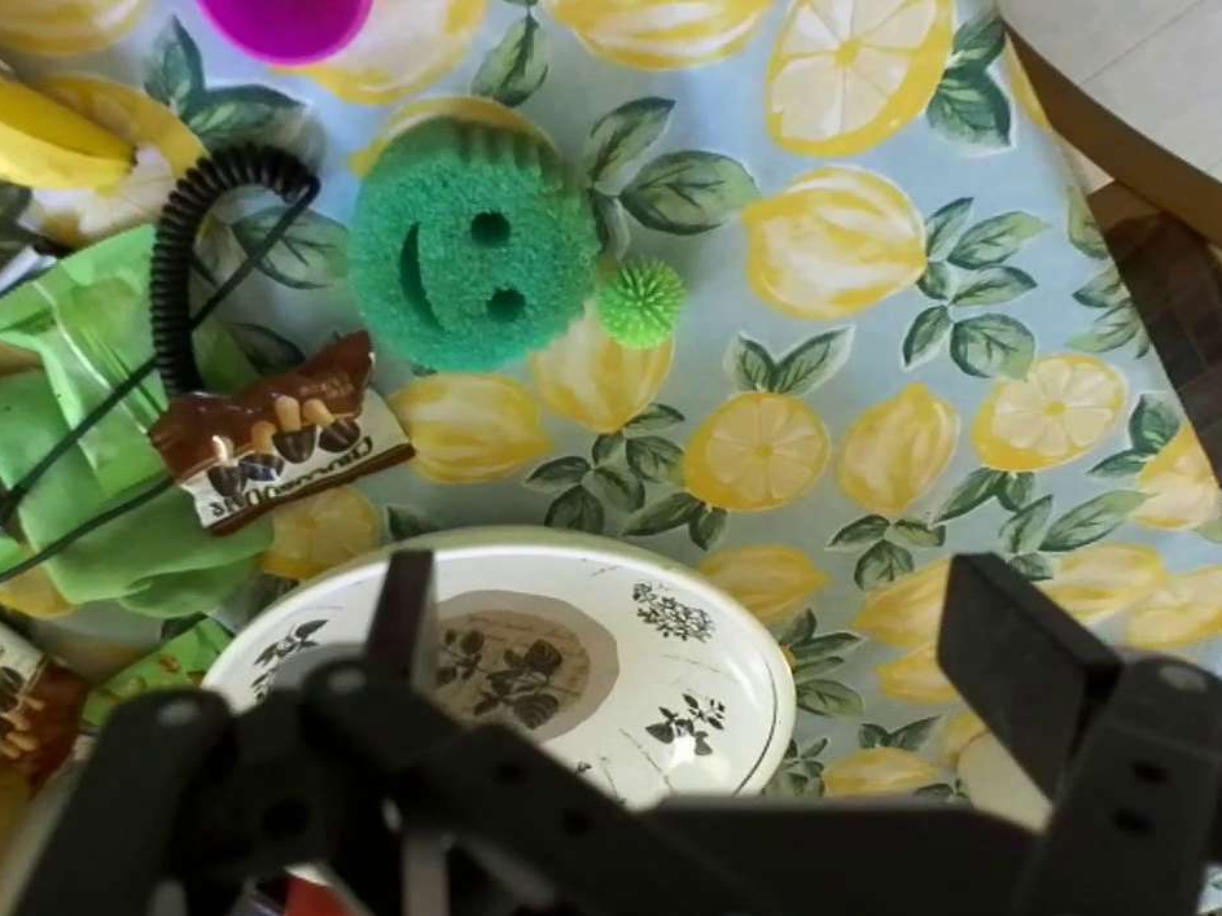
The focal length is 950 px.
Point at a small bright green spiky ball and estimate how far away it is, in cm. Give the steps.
Position in the image: (642, 305)
Opposite edges: (607, 331), (678, 275)
Apparent span = √((678 − 607)² + (331 − 275)²) = 90 px
True span ≈ 3.7 cm
Depth = focal length × true span / apparent span = 950 × 3.7 / 90 = 39.1 cm
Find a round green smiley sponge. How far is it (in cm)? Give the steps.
Position in the image: (468, 248)
Opposite edges: (432, 115), (506, 365)
Apparent span = √((506 − 432)² + (365 − 115)²) = 261 px
True span ≈ 10.1 cm
Depth = focal length × true span / apparent span = 950 × 10.1 / 261 = 36.8 cm
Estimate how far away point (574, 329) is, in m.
0.43
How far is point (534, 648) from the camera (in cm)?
57.3
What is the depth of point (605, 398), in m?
0.46
